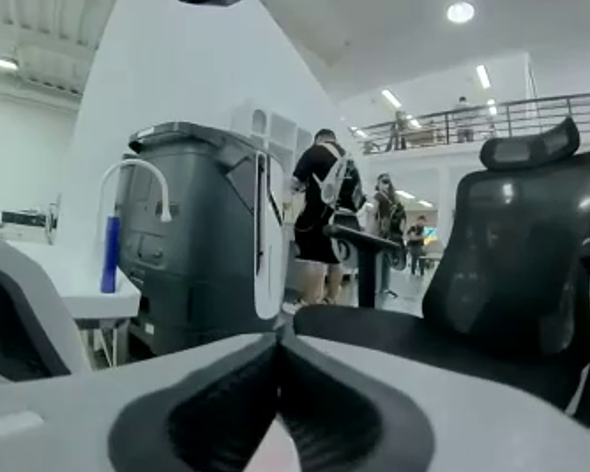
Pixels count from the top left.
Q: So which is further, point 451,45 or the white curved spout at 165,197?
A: That would be point 451,45.
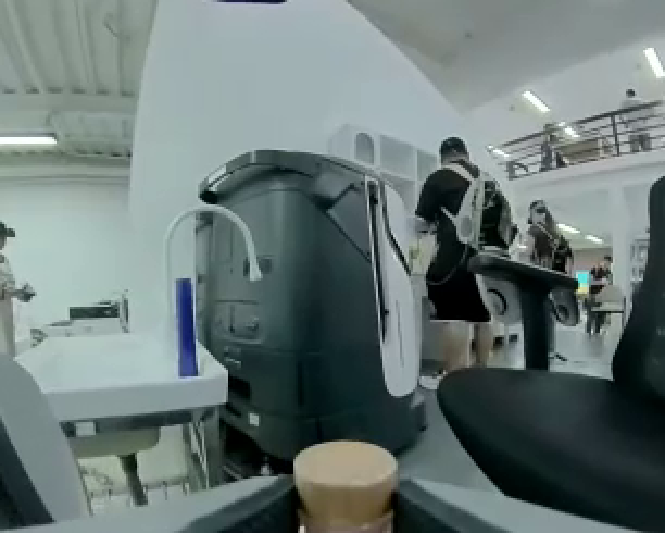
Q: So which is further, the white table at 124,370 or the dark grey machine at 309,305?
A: That would be the dark grey machine.
